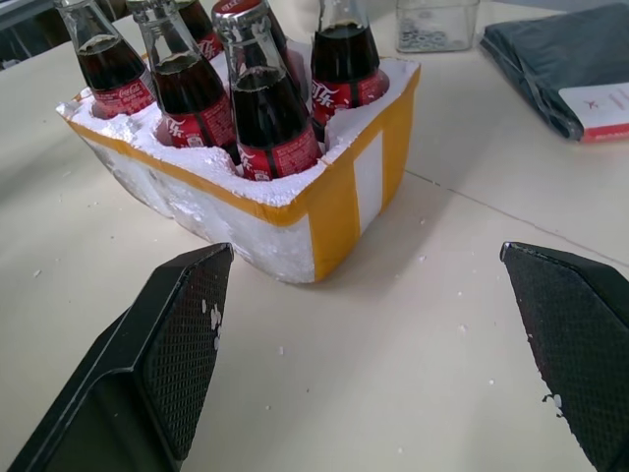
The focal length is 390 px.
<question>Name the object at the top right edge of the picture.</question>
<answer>A dark grey plastic package with a white and red label</answer>
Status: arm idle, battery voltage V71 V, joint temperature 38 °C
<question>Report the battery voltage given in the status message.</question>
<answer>The battery voltage is V71 V.</answer>
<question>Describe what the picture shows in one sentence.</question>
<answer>A gripper with two black fingers is held over a pale tabletop where a foam box holds several glass bottles of dark soda, with a clear container and a dark plastic package behind.</answer>
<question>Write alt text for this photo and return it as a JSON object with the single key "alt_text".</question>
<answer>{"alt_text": "Glass bottles of dark soda with red labels in a white foam box edged with yellow tape, on a pale table between two black gripper fingers."}</answer>
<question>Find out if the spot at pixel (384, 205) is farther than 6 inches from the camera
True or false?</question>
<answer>true</answer>
